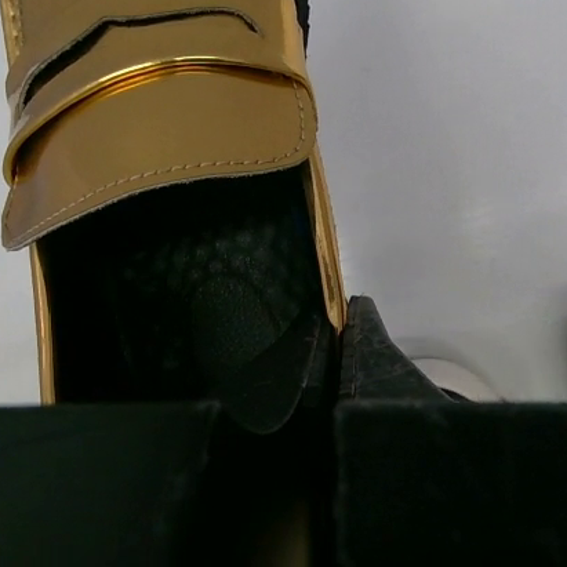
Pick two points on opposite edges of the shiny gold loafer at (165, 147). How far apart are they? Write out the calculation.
Actual span ≈ 6.7 cm
Endpoints: (6, 155), (315, 141)
Apparent span = √((315 − 6)² + (155 − 141)²) = 309 px
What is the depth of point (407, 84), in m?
0.289
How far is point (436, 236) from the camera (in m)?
0.285
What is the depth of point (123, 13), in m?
0.115
